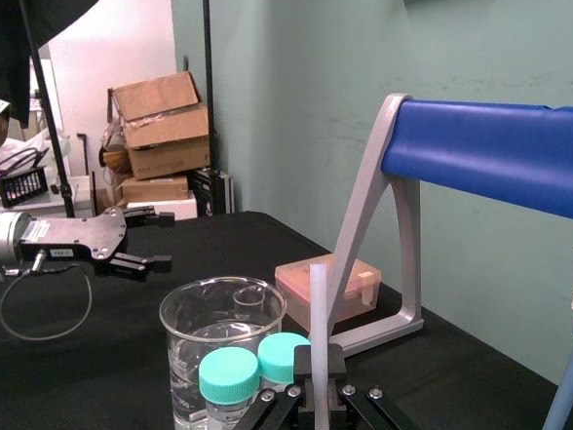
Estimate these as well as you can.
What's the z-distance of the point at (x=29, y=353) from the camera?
41.8 centimeters.

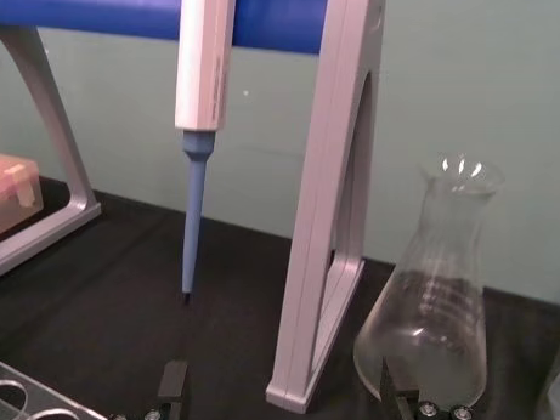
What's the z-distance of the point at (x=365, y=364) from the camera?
30.8 centimeters.

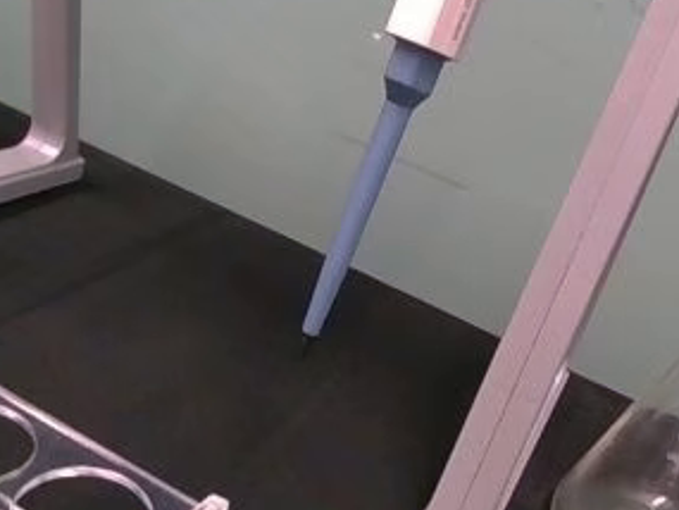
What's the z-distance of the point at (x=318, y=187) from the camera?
82.2 centimeters.

